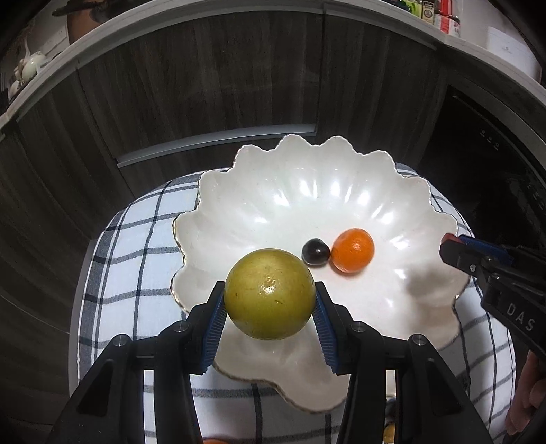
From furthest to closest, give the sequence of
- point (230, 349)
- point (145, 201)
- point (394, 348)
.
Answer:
point (145, 201) → point (230, 349) → point (394, 348)

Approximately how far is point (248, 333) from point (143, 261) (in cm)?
19.3

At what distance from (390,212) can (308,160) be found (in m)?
0.12

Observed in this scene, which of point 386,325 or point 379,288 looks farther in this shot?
point 379,288

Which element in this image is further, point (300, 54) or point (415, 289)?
point (300, 54)

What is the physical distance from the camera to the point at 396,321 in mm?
165

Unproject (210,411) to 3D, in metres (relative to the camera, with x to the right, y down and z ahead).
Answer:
(-0.054, 0.164, 0.124)

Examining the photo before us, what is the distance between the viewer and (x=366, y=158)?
245 mm

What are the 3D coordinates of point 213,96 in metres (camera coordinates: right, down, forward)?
(-0.136, -0.294, 0.418)

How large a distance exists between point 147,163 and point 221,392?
58.6 centimetres

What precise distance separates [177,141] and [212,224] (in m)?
0.41

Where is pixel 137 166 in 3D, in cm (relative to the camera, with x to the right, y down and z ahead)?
(-39.2, -16.7, 51.1)

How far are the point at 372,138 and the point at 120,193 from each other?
82.3 centimetres

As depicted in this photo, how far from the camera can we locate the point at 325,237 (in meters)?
0.24

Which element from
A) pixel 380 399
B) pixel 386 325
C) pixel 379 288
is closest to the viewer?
pixel 380 399

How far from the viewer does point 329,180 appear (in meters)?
0.26

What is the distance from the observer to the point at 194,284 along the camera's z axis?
6.03 inches

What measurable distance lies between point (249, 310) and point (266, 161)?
198 mm

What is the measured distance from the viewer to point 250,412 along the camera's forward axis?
0.13 metres

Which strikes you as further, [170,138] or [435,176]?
[435,176]

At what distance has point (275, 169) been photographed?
0.830ft

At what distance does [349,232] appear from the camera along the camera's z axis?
0.19 m

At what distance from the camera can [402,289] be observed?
0.613ft
